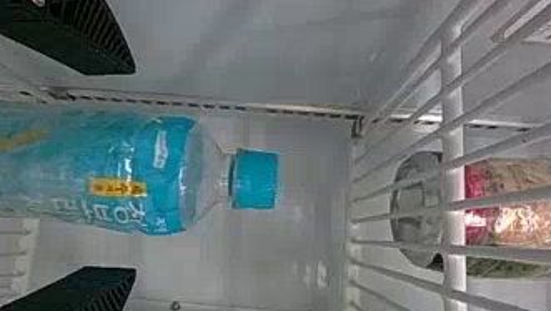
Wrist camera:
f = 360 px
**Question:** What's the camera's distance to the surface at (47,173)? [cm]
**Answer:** I'd estimate 15.9 cm.

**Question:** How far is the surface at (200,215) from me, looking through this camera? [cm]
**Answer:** Its depth is about 17.9 cm.

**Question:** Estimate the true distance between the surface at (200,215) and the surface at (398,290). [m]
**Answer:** Best guess: 0.241 m.

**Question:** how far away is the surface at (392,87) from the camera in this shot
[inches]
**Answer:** About 9.9 in.

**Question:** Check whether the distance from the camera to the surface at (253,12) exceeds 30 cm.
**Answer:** nope

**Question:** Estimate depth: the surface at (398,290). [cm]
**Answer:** 33.8 cm from the camera.

